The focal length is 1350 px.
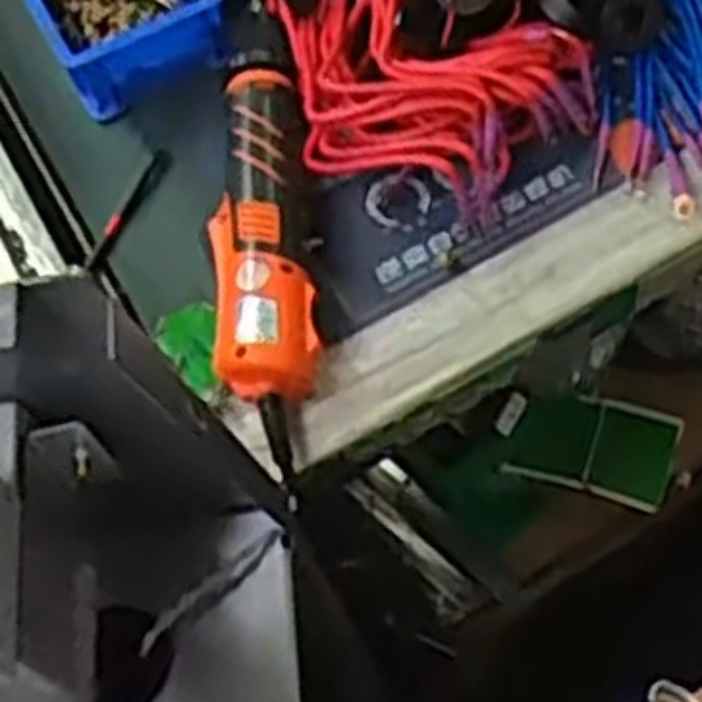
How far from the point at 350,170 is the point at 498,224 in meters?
0.083

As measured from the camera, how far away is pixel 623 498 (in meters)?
1.037

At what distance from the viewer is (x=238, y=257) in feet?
2.219

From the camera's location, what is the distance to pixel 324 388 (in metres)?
0.679

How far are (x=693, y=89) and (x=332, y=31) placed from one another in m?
0.199

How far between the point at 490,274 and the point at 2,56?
1.039ft

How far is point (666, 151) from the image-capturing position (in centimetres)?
70.3

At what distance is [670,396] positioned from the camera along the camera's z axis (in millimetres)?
1058

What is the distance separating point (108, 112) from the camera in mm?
759

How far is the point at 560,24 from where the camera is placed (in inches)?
27.86

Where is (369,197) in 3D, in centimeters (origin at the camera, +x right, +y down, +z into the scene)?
(1.0, -8.2, 72.3)

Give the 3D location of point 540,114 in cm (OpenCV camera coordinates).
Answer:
(9.9, -12.3, 69.3)

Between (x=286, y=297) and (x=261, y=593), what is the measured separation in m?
0.280

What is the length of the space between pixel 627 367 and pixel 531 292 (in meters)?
0.415

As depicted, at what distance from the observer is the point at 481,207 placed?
701 millimetres

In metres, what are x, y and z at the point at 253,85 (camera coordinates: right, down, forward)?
(-0.051, -0.140, 0.715)

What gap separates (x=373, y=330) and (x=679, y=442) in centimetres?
44.8

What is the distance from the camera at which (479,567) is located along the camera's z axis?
1026 mm
